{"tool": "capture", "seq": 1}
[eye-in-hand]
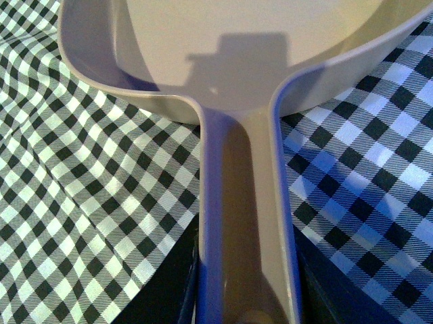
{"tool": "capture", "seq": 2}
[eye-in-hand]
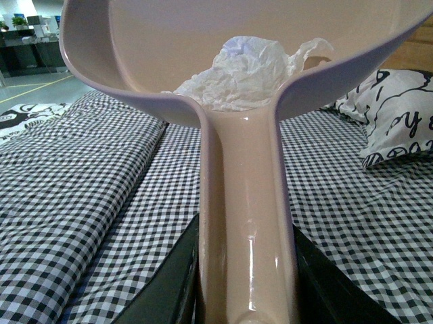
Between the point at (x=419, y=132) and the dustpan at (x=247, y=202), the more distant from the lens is the point at (x=419, y=132).
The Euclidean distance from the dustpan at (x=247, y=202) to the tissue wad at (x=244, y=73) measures 8.8 cm.
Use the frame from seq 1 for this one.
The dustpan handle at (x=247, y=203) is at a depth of 9.6 cm.
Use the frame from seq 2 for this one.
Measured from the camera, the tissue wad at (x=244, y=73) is 15.1 cm away.
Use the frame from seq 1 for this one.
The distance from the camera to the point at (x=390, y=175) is 14.2 cm.
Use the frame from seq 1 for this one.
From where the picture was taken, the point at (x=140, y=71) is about 18.5 cm away.
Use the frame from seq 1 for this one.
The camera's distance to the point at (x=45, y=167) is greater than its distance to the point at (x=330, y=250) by 7.0 cm.
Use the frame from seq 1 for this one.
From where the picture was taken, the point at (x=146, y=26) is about 19.8 cm away.
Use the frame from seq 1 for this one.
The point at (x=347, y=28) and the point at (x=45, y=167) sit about 23.3 cm from each other.
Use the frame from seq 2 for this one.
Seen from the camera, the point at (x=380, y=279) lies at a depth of 44.1 cm.
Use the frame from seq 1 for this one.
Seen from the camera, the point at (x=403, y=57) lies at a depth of 15.1 cm.
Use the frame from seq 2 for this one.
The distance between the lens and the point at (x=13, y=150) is 85.1 cm.
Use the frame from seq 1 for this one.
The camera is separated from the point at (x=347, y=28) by 15.6 cm.
